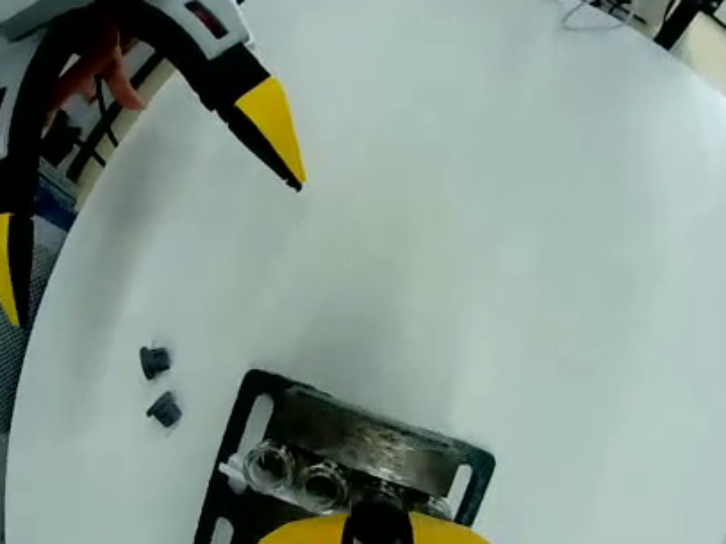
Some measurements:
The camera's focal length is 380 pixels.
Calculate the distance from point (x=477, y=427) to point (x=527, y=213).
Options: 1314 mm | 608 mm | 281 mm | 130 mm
130 mm

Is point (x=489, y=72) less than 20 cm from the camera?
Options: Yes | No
No

